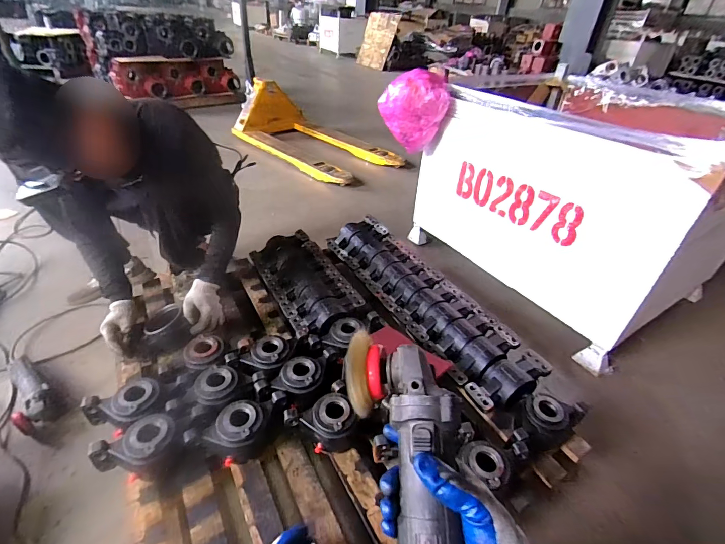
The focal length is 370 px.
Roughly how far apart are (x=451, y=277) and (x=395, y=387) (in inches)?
58.50

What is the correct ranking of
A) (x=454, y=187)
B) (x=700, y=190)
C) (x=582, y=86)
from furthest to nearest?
1. (x=582, y=86)
2. (x=454, y=187)
3. (x=700, y=190)

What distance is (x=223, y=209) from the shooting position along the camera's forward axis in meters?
1.114

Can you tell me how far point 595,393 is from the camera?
1287 mm

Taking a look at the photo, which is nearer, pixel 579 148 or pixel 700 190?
pixel 700 190

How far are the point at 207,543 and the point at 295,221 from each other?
59.45 inches

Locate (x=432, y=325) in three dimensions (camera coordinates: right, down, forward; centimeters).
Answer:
(22.0, 16.7, 115.6)

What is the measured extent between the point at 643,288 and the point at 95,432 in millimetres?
1549

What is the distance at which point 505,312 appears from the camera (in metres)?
1.605

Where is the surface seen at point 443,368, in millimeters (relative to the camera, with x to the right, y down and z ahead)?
(212, 255, 964)

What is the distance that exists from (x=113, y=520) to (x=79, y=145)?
0.822 metres

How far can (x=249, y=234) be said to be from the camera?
185.2 centimetres

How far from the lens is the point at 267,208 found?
205.6 cm

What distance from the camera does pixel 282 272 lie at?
51.68 inches

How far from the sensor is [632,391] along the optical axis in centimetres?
123.4

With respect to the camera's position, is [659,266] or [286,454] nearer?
[286,454]

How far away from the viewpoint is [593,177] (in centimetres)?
107.1

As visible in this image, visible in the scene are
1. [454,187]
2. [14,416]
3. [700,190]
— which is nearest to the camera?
[700,190]

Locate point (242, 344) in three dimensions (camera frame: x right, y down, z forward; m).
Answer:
(-0.337, 0.205, 1.035)

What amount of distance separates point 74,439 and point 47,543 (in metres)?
0.238

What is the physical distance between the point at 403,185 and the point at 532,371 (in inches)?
65.09

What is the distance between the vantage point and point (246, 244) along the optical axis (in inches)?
70.50

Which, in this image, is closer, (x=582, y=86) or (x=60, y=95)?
(x=60, y=95)
